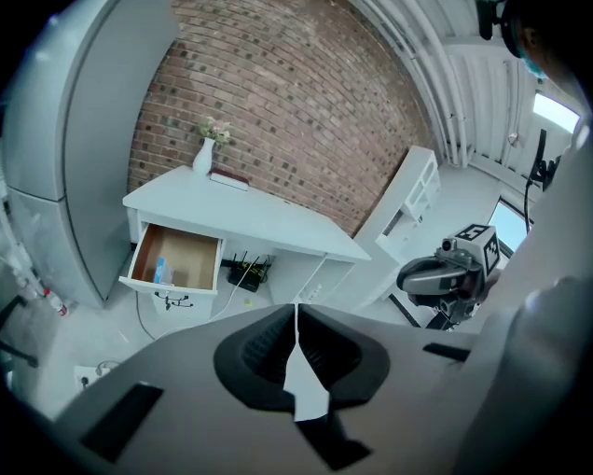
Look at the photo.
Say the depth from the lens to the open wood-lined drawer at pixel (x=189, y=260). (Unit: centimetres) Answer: 54 centimetres
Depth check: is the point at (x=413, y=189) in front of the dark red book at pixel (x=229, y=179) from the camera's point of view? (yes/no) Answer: no
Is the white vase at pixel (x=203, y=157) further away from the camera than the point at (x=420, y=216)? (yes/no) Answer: no
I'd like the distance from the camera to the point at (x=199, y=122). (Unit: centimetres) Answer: 64 centimetres
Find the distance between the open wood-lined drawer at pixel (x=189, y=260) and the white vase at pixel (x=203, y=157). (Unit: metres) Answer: 0.61 metres
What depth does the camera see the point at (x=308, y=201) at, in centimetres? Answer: 131 centimetres
